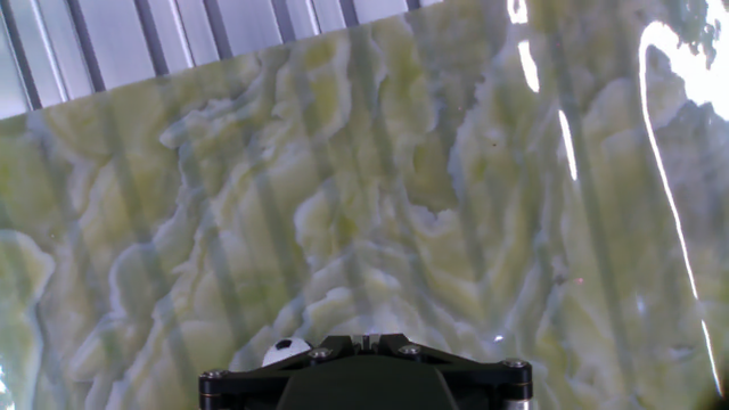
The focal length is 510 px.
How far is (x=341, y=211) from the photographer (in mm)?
327

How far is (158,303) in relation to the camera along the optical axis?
32.7 centimetres

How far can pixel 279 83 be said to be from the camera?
0.32m

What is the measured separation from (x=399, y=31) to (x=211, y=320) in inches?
8.54

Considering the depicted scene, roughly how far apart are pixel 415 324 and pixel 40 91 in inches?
10.75

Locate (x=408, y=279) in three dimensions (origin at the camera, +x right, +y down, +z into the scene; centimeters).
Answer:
(2.5, 4.3, 33.3)

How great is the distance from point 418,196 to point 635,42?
0.17 meters

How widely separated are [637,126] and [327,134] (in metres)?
0.20

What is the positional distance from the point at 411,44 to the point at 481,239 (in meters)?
0.13

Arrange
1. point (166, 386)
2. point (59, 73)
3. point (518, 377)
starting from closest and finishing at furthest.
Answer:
point (518, 377) < point (59, 73) < point (166, 386)

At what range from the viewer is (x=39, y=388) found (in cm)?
32.8

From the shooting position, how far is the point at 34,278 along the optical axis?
321 mm

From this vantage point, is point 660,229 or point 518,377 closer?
point 518,377

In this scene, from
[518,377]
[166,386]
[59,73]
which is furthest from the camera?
[166,386]

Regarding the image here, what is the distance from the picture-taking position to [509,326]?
338 millimetres

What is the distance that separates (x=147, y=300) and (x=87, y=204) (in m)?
0.07

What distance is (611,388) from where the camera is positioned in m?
0.34

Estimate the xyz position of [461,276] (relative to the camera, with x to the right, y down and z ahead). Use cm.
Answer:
(6.0, 4.1, 33.4)

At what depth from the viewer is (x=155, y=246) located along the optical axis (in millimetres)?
323

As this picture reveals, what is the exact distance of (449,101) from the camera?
1.058 feet

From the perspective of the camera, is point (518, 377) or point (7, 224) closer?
point (518, 377)

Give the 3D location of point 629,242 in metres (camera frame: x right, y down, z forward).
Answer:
(0.169, 0.019, 0.335)

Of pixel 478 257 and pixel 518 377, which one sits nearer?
pixel 518 377
